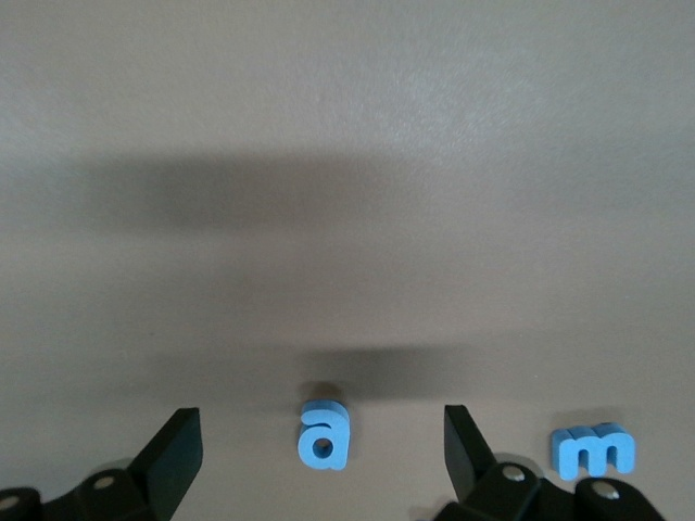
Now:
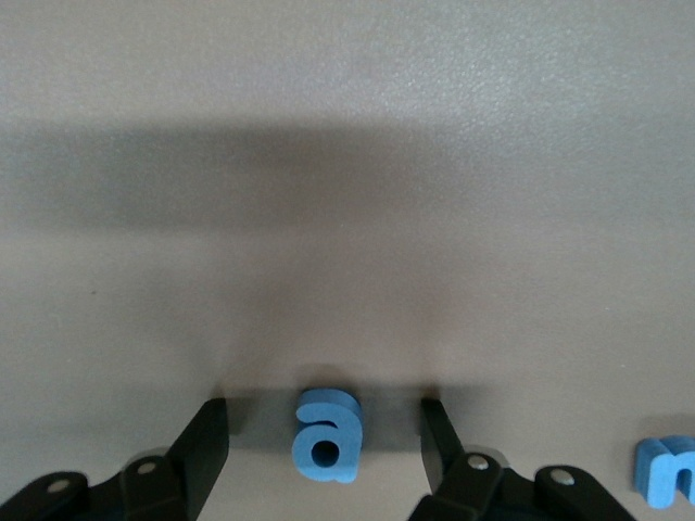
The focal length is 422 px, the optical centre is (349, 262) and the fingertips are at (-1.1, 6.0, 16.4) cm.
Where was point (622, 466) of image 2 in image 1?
[542, 450]
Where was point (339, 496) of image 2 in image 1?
[333, 480]
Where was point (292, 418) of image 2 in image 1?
[297, 421]
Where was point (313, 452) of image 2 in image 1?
[313, 447]
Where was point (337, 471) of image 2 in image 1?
[331, 461]
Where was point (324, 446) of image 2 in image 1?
[321, 442]
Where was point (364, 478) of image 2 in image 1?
[352, 466]
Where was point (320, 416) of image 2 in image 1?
[318, 420]
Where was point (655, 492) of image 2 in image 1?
[564, 468]
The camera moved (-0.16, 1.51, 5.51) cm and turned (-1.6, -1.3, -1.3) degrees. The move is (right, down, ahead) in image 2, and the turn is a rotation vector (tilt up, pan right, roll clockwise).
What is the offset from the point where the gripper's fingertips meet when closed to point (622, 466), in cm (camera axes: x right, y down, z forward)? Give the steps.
Same point in image 1: (542, 450)
Lens distortion: small
Corrected for the turn = (542, 450) rotated by (1.6, 1.3, 1.3) degrees = (547, 442)
Parallax in x = 547 - 622 = -75 px
Pixels from centre = 547 - 349 = 198 px
Depth = (focal length * move right - pixels from centre * move ahead) / parallax = (422 * (-0.16) - 198 * 5.51) / (-75) = (-67.52 - 1090.98) / (-75) = -1158.5 / (-75) = 15.4 cm
Right of the camera ~ 10.1 cm
Down from the camera ~ 7.6 cm
Offset = (right, down, depth) - fingertips = (10.1, 7.6, 15.4) - (-1.1, 6.0, 16.4) = (11.2, 1.6, -1.0) cm
Between the fingers? no
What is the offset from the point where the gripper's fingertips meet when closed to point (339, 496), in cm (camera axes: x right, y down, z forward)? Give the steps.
Same point in image 1: (333, 480)
Lens distortion: small
Corrected for the turn = (333, 480) rotated by (1.6, 1.3, 1.3) degrees = (338, 465)
Parallax in y = 465 - 496 = -31 px
Pixels from centre = 465 - 262 = 203 px
Depth = (focal length * move down - pixels from centre * move ahead) / parallax = (422 * 1.51 - 203 * 5.51) / (-31) = (637.22 - 1118.53) / (-31) = -481.31 / (-31) = 15.5 cm
Right of the camera ~ -0.4 cm
Down from the camera ~ 8.7 cm
Offset = (right, down, depth) - fingertips = (-0.4, 8.7, 15.5) - (-1.1, 6.0, 16.4) = (0.7, 2.7, -0.9) cm
Between the fingers? no
